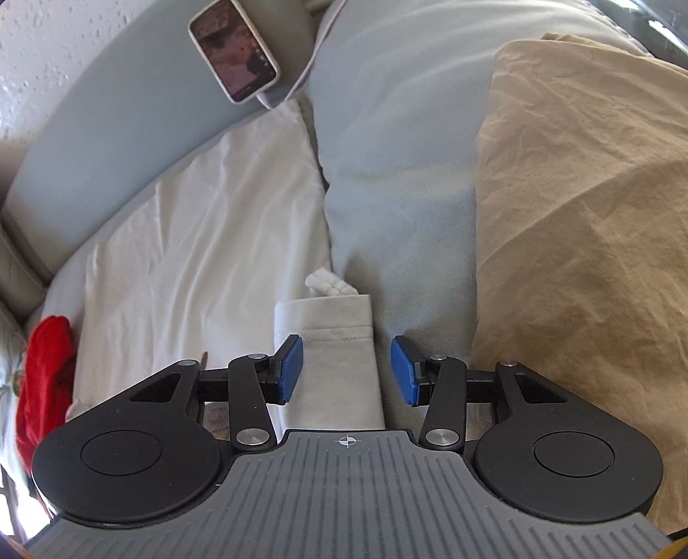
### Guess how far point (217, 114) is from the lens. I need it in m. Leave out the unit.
0.387

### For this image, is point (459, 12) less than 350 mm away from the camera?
Yes

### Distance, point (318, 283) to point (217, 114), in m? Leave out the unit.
0.354

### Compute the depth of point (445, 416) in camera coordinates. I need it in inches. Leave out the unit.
2.6

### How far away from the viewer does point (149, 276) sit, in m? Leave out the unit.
0.310

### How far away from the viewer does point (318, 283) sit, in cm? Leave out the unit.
18.1

